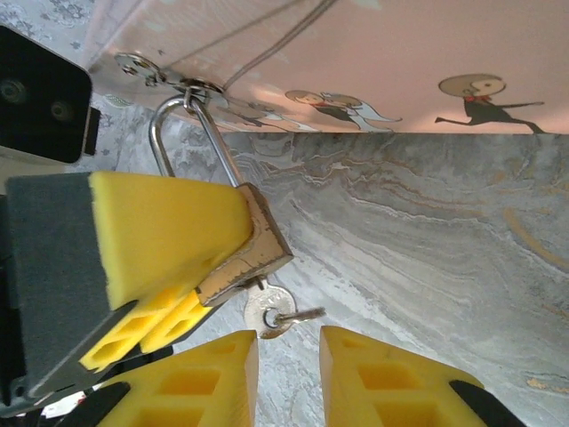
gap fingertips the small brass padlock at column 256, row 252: 27 millimetres
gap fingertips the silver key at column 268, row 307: 15 millimetres
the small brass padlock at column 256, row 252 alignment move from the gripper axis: left 9 millimetres, then up 22 millimetres
